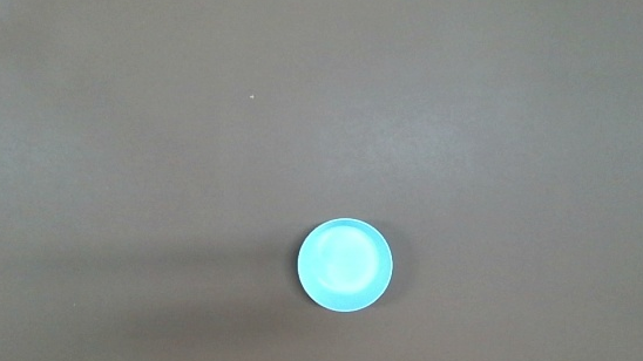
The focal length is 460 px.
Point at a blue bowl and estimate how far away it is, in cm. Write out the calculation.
Pixel: (345, 265)
Edges: (297, 265), (393, 265)
Apparent size = 393 - 297 = 96 px
True size: about 12.5 cm
Depth = focal length * true size / apparent size = 460 * 12.5 / 96 = 59.9 cm
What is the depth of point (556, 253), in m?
0.61
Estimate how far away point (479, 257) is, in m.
0.61
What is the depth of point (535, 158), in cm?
59.3
